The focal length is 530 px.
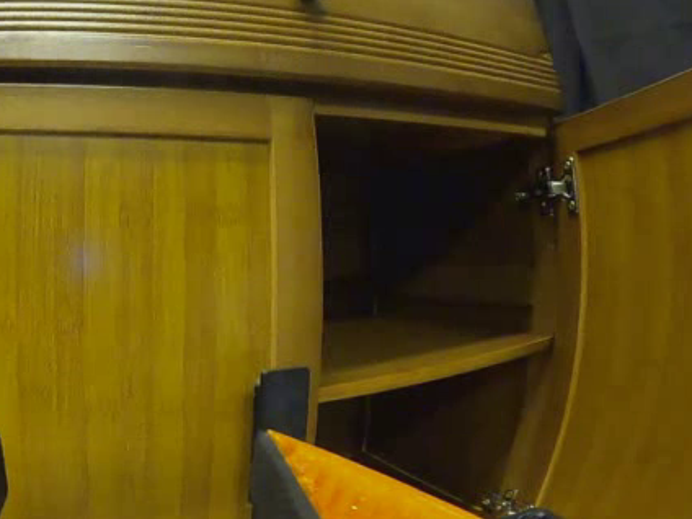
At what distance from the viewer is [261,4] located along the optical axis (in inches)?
11.79

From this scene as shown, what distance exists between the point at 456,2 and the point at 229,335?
35.2 centimetres

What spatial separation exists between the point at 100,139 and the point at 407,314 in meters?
0.524

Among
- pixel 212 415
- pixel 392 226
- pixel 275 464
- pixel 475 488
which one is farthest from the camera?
pixel 392 226

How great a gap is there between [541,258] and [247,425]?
335 mm

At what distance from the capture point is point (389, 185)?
0.718 m

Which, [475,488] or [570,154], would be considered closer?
[570,154]

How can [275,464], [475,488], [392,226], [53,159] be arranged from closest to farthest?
1. [275,464]
2. [53,159]
3. [475,488]
4. [392,226]

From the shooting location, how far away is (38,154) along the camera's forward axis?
0.747ft

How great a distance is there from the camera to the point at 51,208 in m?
0.233

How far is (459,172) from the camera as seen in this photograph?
0.596m

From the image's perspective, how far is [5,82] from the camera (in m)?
0.220

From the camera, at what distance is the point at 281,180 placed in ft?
0.988

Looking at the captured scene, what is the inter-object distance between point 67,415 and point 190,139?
18.7 centimetres

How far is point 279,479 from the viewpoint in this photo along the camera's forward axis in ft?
0.438

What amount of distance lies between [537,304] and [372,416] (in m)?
0.377

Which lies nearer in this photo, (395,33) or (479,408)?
(395,33)

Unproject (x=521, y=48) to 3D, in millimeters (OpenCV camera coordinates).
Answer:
(180, -203, 432)

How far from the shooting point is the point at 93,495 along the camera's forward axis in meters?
0.249

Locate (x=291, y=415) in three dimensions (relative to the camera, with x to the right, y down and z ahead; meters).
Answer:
(-0.025, 0.100, 0.286)

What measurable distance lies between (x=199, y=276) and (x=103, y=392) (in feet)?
0.294

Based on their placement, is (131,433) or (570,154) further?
(570,154)

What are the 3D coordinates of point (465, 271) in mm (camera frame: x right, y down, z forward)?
(141, 19, 596)
